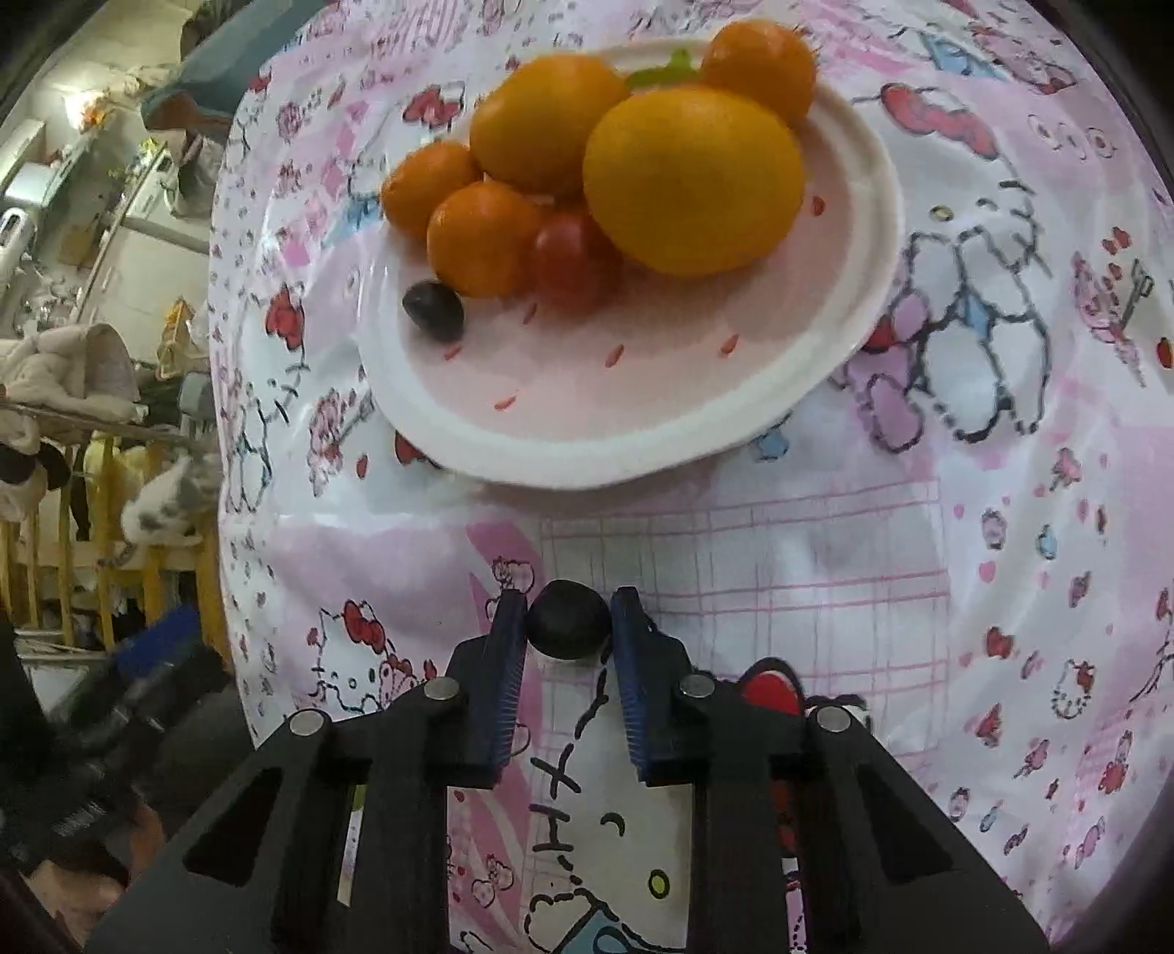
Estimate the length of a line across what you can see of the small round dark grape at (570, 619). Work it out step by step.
Actual size: about 2.1 cm
Opposite edges: (556, 658), (583, 585)
Size in the image = sqrt((583 - 556)^2 + (658 - 585)^2) = 78 px
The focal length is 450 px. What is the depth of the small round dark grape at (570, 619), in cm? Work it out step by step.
Depth = focal length * actual size / size in the image = 450 * 2.1 / 78 = 12.1 cm
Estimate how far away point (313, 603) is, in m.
0.181
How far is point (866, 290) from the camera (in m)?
0.081
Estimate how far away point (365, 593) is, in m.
0.168
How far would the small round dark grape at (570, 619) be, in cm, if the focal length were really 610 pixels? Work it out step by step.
Depth = focal length * actual size / size in the image = 610 * 2.1 / 78 = 16.4 cm
